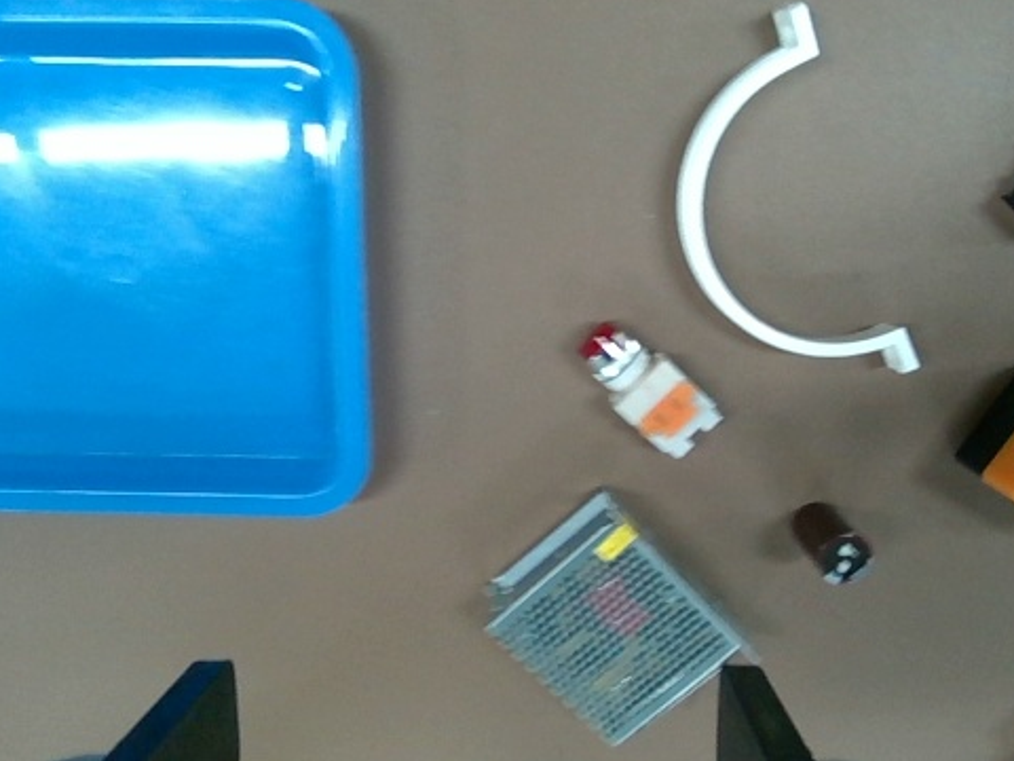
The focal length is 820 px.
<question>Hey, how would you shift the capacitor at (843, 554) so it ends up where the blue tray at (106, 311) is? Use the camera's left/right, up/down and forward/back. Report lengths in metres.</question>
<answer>0.404 meters left, then 0.132 meters up, then 0.012 meters forward</answer>
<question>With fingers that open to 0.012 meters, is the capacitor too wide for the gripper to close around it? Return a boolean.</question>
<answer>true</answer>
